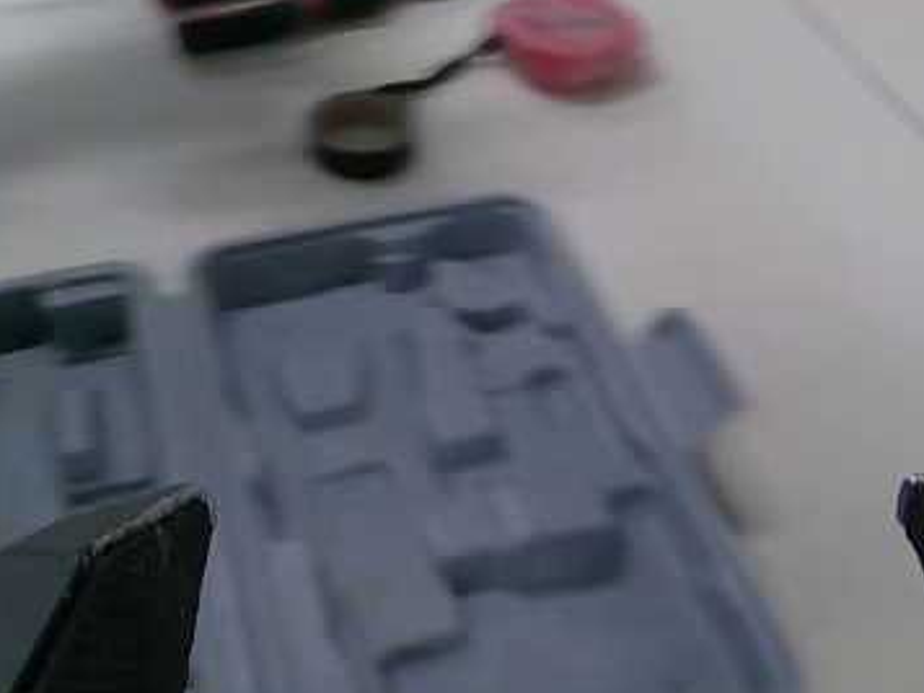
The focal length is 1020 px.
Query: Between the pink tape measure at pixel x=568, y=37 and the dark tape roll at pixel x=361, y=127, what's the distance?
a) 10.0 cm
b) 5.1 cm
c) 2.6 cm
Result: a
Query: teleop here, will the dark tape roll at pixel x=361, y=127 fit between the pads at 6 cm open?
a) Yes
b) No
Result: a
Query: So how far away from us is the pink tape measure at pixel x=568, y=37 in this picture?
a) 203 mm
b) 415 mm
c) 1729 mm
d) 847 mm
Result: b
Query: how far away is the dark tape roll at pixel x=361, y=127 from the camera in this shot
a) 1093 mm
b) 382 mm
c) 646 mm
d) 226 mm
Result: b
